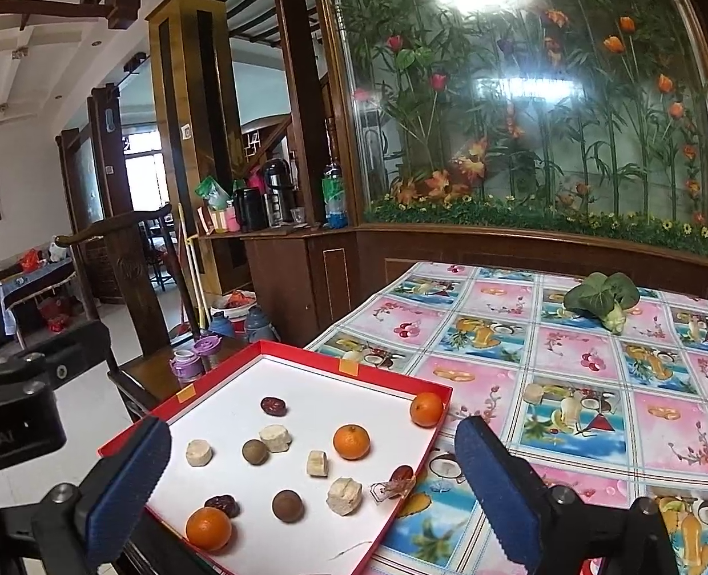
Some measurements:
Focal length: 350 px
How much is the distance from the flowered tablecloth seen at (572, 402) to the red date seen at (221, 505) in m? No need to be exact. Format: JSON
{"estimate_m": 0.4}
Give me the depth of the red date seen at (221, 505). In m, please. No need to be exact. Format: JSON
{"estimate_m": 0.2}
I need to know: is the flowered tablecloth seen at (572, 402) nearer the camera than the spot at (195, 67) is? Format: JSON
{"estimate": true}
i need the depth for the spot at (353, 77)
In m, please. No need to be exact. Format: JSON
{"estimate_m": 1.5}
